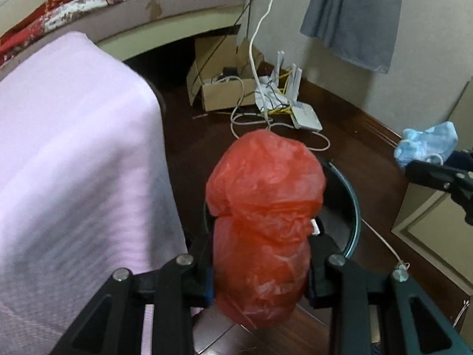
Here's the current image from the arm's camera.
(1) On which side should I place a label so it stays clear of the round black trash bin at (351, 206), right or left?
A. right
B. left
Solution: B
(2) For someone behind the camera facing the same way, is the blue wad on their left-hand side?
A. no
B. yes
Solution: A
